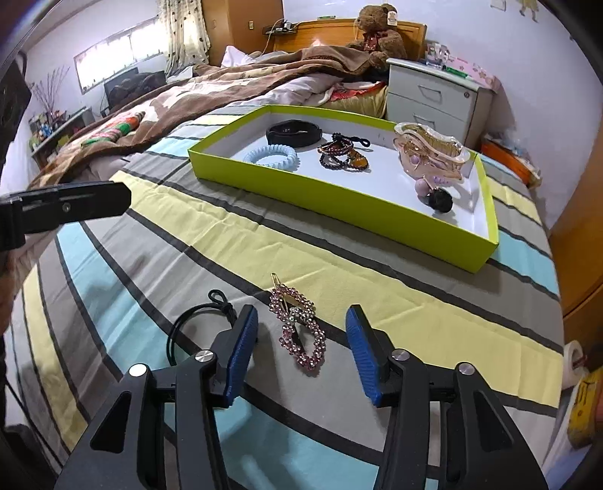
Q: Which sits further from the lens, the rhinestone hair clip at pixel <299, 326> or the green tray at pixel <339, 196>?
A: My answer is the green tray.
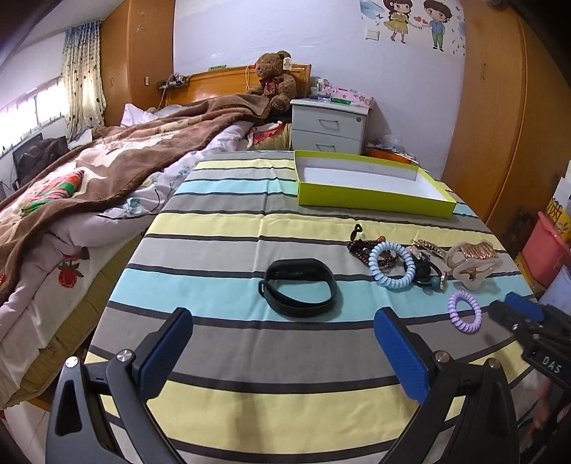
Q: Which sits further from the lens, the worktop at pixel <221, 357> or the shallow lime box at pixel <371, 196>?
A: My answer is the shallow lime box.
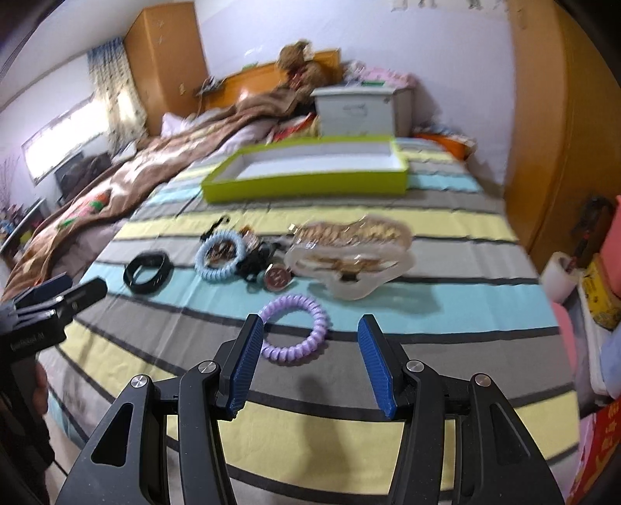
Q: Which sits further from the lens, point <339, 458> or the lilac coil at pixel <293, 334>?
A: My answer is the lilac coil at pixel <293, 334>.
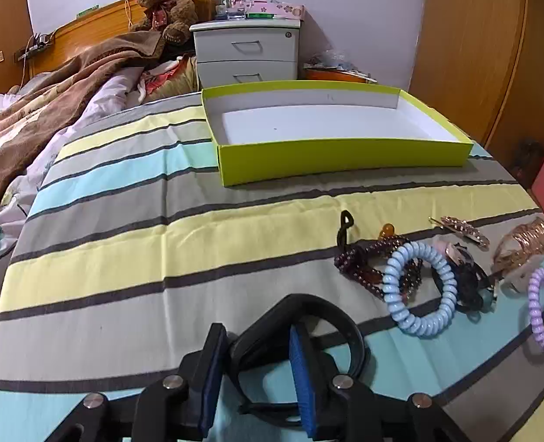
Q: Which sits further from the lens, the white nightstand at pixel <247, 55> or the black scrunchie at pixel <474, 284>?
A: My answer is the white nightstand.
